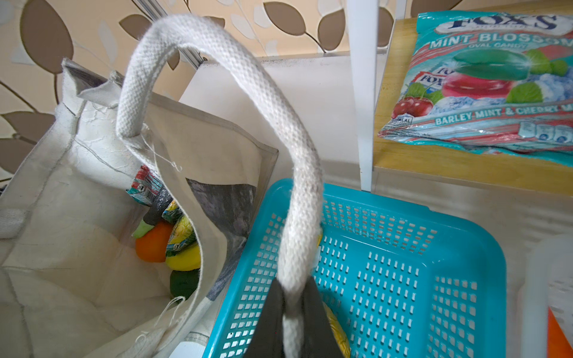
Q: Quick one: depth of point 483,308? In millimeters, please. Answer in a sentence.
A: The camera sees point 483,308 at a depth of 183 millimetres.
Q: 130 millimetres — is point 260,268 closer than that to the camera?
A: No.
Q: Compute the depth of the tall handle at 272,102 in camera coordinates. In millimeters, please. Answer in a sentence.
A: The photo places the tall handle at 272,102 at a depth of 82 millimetres.
Q: what is distance of point 378,210 to the camera
In millimeters, please. Answer in a sentence.
A: In camera coordinates, point 378,210 has a depth of 236 millimetres.
Q: How long would a straight line from point 378,210 to the tall handle at 272,102 be? In millimeters, please. Answer in a sentence.
A: Measured point to point, point 378,210 and the tall handle at 272,102 are 200 millimetres apart.
Q: At what distance from the camera does point 477,170 appear? In millimeters, please. Answer in a sentence.
A: The distance between the camera and point 477,170 comes out to 163 millimetres.
Q: Which lies at a shorter distance from the camera: point 362,281 or point 297,220? Answer in a sentence.
A: In this photo, of point 362,281 and point 297,220, the one closer to the camera is point 297,220.
